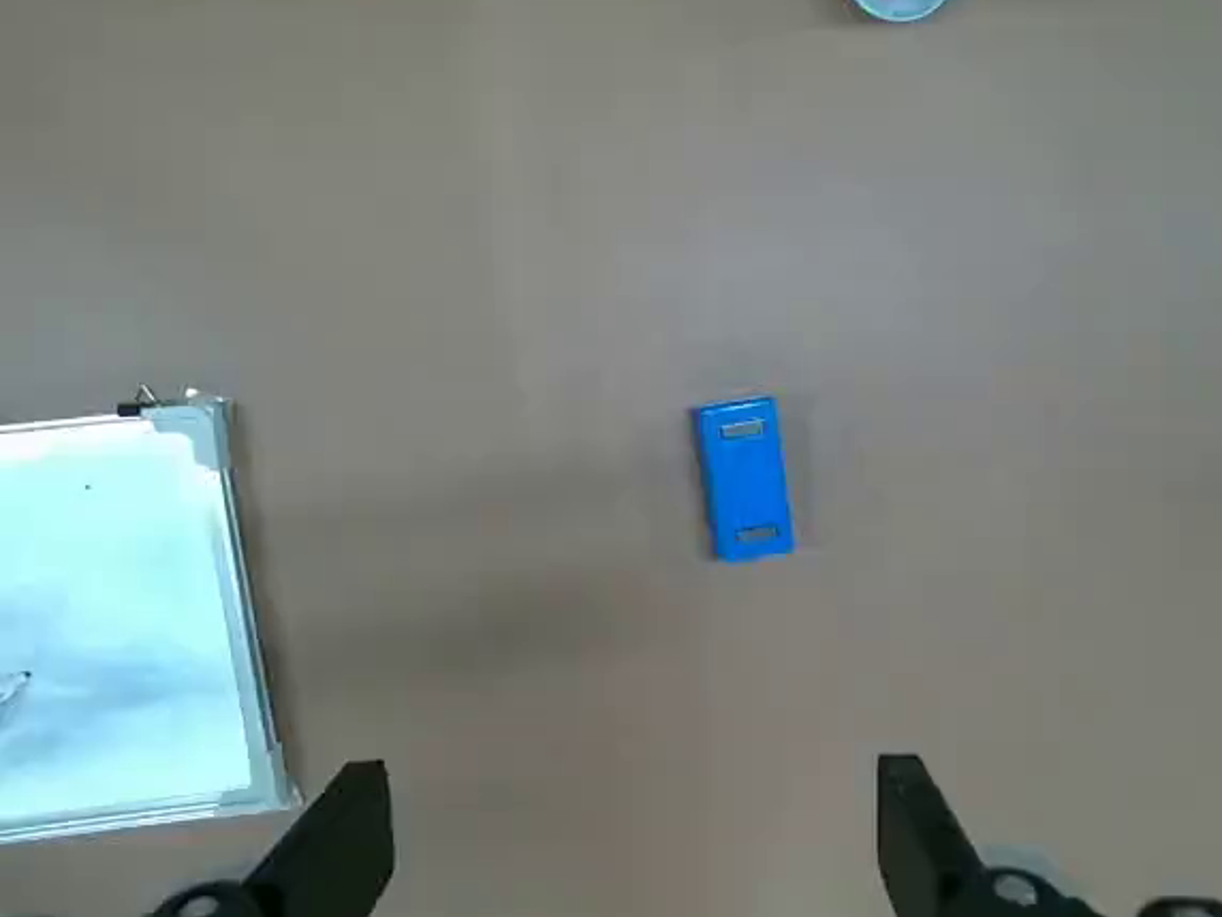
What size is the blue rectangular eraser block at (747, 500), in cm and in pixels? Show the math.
Physical span ≈ 10.8 cm
Edges: (734, 402), (756, 557)
Span in pixels = √((756 − 734)² + (557 − 402)²) = 157 px
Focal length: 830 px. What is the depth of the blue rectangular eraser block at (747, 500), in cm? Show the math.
Distance = focal length × physical span ÷ span in pixels = 830 × 10.8 ÷ 157 = 57.1 cm
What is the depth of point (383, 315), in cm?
56.6
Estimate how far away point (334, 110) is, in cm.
54.8
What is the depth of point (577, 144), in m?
0.559
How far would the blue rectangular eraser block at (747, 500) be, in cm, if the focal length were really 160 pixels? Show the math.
Distance = focal length × physical span ÷ span in pixels = 160 × 10.8 ÷ 157 = 11.0 cm
